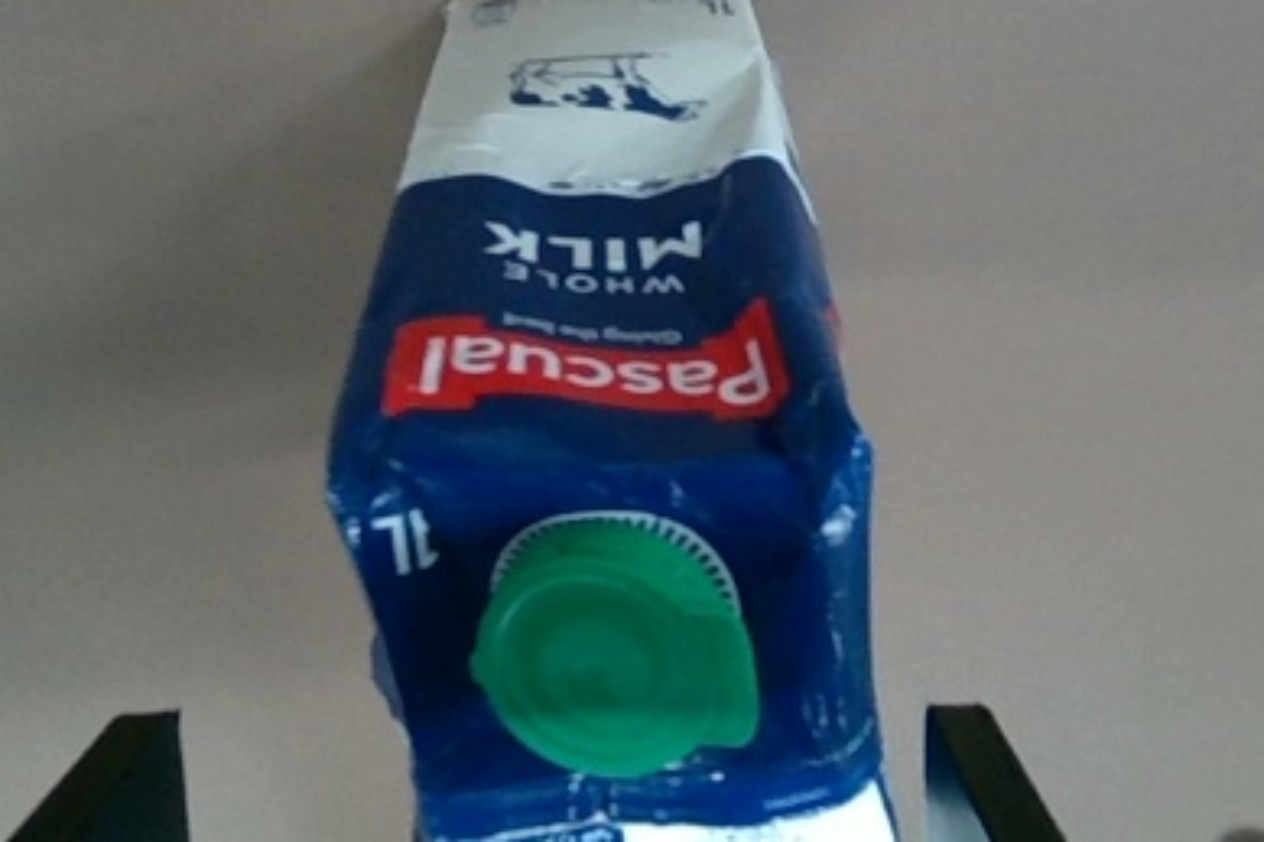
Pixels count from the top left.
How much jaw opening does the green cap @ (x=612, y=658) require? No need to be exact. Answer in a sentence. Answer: In reality, the green cap @ (x=612, y=658) is 3 cm wide.
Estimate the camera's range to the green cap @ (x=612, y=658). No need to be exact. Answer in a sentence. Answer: The z-distance from the camera to the green cap @ (x=612, y=658) is 15 cm.
